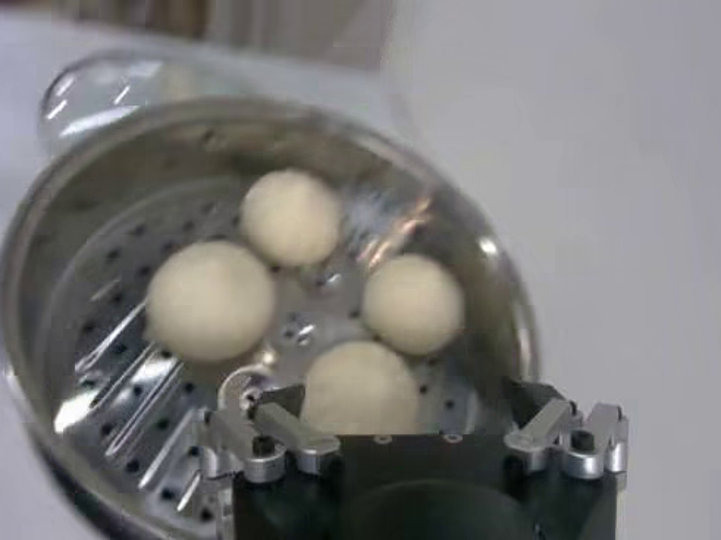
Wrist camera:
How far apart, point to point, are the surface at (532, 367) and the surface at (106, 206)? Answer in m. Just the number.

0.293

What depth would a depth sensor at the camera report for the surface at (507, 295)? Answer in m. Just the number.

0.320

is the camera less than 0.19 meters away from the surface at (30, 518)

No

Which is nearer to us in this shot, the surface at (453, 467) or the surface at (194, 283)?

surface at (453, 467)

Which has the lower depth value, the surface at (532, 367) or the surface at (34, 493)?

surface at (532, 367)

